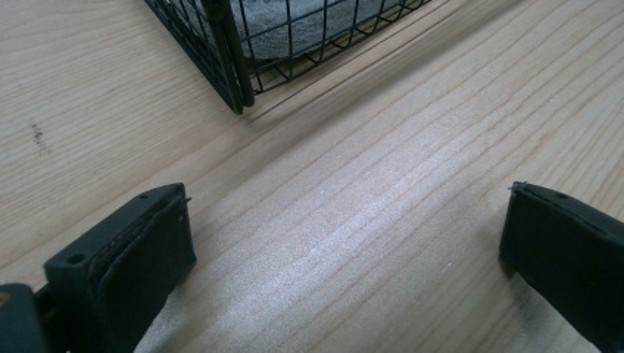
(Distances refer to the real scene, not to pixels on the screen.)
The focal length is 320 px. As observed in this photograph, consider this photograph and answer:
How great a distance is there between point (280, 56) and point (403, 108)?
5.0 cm

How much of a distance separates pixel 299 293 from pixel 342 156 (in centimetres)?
4.7

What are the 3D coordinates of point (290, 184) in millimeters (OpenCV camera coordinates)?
(-7, 3, 107)

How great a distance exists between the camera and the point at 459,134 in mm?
116

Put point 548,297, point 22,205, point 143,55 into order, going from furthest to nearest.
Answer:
point 143,55 → point 22,205 → point 548,297

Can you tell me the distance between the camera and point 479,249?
0.10 m

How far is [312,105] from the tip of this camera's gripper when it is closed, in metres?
0.04

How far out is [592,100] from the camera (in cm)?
12.3

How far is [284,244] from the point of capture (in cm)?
9.8

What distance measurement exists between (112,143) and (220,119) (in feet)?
0.13

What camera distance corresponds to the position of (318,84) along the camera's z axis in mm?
127

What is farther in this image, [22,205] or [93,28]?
[93,28]

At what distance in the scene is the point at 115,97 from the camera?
0.407 feet

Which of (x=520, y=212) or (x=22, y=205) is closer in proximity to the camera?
(x=520, y=212)

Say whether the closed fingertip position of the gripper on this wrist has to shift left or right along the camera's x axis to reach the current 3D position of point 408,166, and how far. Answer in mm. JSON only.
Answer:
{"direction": "right", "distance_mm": 24}

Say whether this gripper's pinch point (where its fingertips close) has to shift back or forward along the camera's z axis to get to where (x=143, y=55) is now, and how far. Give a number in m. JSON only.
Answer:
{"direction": "forward", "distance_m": 0.021}

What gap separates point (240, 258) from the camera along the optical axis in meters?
0.10

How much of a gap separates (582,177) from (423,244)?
62 millimetres

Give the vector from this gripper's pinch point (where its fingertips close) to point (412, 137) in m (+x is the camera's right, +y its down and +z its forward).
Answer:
(0.027, -0.022, 0.002)

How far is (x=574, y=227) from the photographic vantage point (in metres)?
0.07

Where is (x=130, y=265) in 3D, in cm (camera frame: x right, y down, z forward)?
(-3.5, 1.7, 6.0)

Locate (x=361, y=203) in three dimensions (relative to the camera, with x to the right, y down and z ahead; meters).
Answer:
(0.016, 0.009, 0.104)

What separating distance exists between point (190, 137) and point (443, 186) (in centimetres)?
9.0

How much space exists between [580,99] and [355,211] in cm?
10.1

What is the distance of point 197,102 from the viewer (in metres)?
0.12

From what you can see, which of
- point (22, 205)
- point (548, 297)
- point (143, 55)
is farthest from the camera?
point (143, 55)
